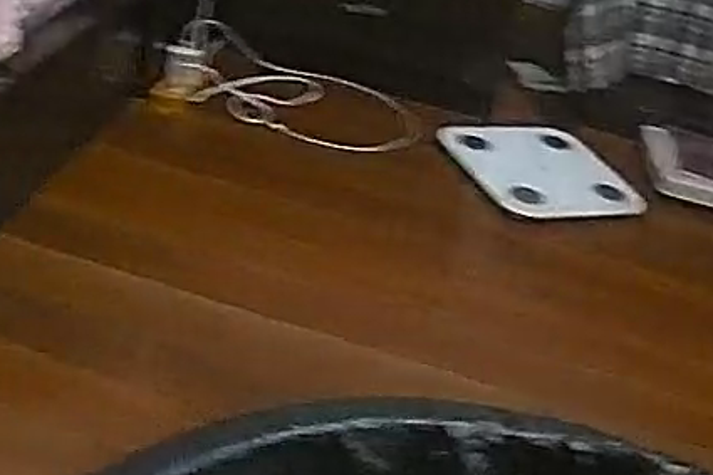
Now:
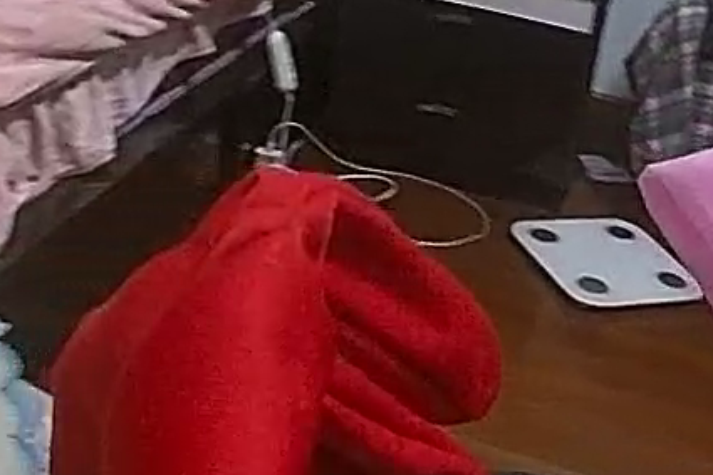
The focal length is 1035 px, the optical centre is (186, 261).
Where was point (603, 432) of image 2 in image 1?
[540, 350]
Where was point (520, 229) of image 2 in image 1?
[448, 135]
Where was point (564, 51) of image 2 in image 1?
out of view
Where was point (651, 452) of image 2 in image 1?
[592, 372]
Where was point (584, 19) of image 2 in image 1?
out of view
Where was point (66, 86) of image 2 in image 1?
out of view
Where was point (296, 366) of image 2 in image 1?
moved
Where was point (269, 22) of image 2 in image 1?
out of view
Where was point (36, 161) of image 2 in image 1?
out of view
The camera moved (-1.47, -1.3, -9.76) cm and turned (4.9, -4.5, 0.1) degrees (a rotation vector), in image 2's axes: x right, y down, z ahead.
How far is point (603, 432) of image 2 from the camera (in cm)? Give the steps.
Same point in image 1: (540, 350)
Lens distortion: too large to triangulate
Depth ≈ 133.5 cm
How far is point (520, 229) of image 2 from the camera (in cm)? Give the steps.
Same point in image 1: (448, 135)
Lens distortion: too large to triangulate
Depth ≈ 183.1 cm
